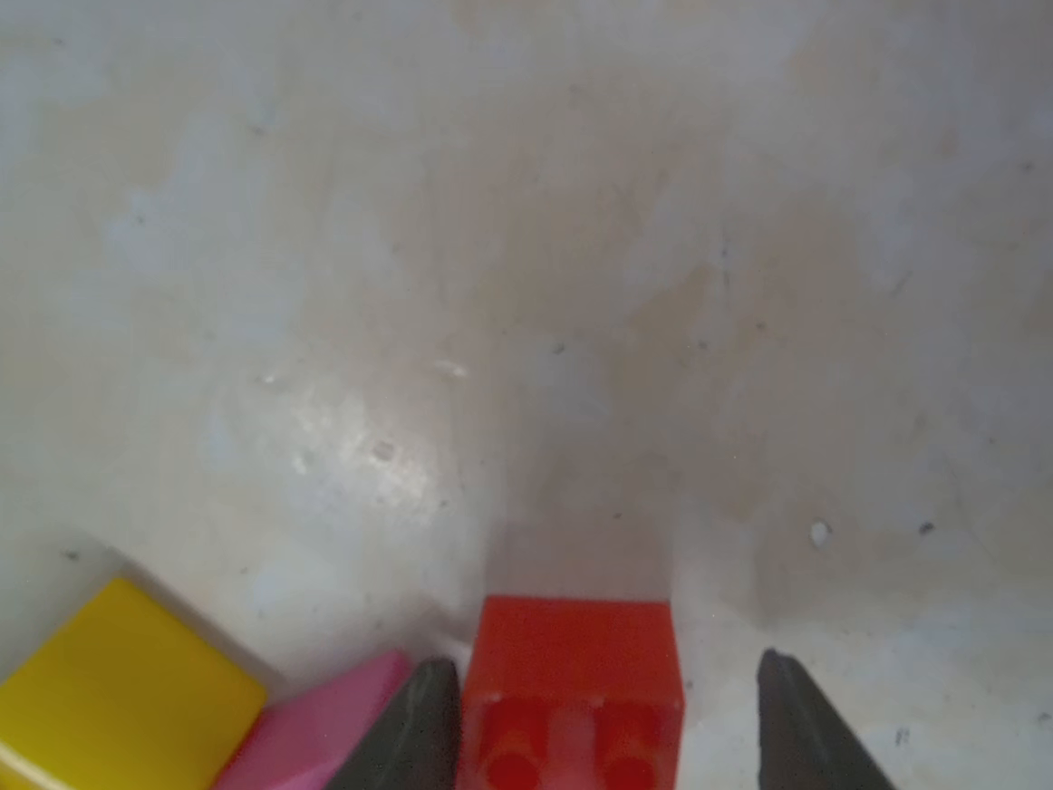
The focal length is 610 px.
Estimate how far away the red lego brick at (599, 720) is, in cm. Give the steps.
True span ≈ 3.0 cm
Opposite edges: (462, 715), (681, 723)
Span in the image = sqrt((681 - 462)^2 + (723 - 715)^2) = 219 px
Depth = focal length * true span / span in the image = 610 * 3.0 / 219 = 8.4 cm
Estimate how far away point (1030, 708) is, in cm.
11.1
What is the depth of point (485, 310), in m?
0.089
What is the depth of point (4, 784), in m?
0.086
